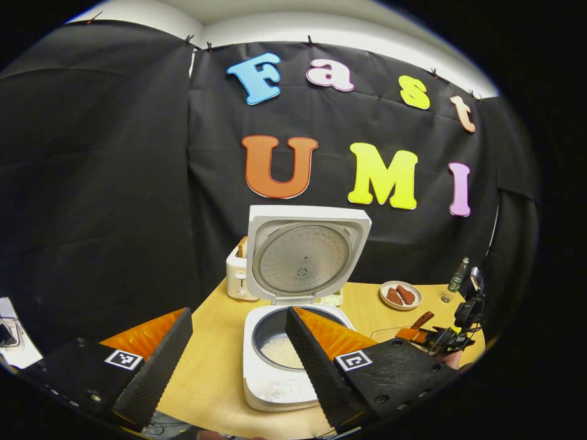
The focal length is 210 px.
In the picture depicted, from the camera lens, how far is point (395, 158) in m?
0.76

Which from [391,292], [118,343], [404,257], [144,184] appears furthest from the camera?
[404,257]

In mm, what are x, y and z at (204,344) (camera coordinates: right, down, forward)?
(-183, 326, 345)

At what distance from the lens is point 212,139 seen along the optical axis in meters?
0.73

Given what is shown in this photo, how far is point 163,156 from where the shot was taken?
60.9 cm

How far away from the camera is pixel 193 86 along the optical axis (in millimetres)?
651

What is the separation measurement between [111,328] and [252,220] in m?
0.74

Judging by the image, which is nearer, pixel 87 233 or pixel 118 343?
pixel 118 343

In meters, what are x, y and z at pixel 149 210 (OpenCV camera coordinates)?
(-0.504, -0.041, 0.588)

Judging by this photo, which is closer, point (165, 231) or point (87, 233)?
point (87, 233)

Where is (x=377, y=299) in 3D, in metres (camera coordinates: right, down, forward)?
(0.316, 0.310, 0.635)

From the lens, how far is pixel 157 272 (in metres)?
0.63

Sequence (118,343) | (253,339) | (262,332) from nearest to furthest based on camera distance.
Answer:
(118,343), (253,339), (262,332)

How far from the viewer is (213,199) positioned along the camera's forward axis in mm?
798

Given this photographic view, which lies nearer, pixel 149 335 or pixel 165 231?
pixel 149 335

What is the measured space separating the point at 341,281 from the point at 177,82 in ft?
3.31

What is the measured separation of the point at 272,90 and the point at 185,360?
3.560 feet

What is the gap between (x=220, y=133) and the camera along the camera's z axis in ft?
2.43

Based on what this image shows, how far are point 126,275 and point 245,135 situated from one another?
2.568ft

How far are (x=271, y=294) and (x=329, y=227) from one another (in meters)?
0.20

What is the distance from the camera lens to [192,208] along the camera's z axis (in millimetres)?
793

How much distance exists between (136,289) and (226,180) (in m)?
0.62

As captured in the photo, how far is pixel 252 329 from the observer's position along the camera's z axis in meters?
0.31
